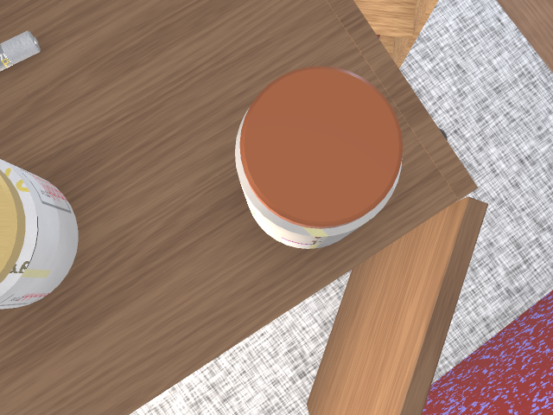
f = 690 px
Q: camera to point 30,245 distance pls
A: 14 inches
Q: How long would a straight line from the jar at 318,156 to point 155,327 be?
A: 7 inches
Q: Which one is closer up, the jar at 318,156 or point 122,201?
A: the jar at 318,156
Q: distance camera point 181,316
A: 17 inches
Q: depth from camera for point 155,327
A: 17 inches
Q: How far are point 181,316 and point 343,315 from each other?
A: 20 inches
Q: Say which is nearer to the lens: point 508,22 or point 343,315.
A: point 343,315
